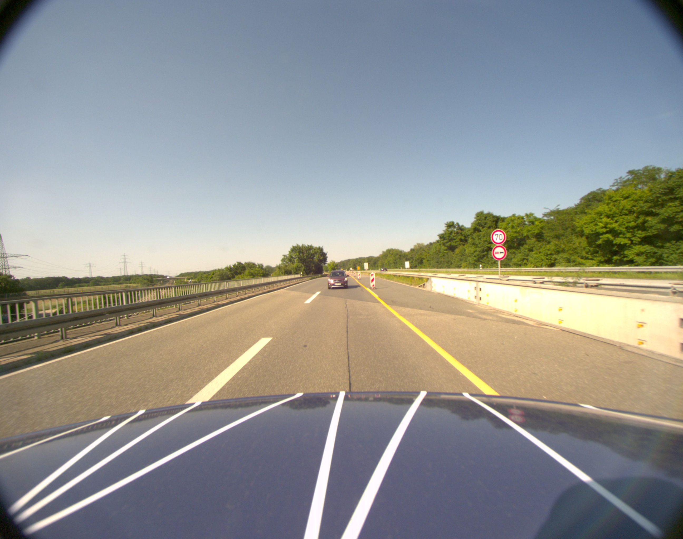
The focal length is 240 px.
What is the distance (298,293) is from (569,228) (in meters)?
57.4

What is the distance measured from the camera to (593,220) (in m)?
21.2

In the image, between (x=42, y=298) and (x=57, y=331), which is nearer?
(x=57, y=331)

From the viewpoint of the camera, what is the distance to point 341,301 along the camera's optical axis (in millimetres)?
12087

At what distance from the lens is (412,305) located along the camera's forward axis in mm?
10068

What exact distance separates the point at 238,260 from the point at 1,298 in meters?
50.7

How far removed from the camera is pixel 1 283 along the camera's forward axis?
61.7 m

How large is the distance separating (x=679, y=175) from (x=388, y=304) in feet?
79.7

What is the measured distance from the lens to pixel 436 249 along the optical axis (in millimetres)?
57853

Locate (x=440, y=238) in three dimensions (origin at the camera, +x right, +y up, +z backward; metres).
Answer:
(21.70, 7.56, -53.04)

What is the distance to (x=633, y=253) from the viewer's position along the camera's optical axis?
772 inches

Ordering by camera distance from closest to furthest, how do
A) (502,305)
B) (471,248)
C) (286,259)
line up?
(502,305)
(471,248)
(286,259)

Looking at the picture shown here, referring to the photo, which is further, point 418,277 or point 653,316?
point 418,277

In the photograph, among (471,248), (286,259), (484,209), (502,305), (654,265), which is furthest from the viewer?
(286,259)

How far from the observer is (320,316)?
8.59m

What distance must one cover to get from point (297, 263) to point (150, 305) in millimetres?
43791

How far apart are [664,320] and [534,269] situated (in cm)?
2580

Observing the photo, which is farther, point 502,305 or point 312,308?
point 312,308

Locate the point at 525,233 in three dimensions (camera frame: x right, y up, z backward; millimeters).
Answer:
(23512, 5046, -30961)

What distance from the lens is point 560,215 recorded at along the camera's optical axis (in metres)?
43.5

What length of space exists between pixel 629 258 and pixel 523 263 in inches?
403

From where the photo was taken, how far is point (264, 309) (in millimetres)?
10811

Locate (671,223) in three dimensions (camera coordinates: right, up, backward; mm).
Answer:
(22661, 3367, -16556)
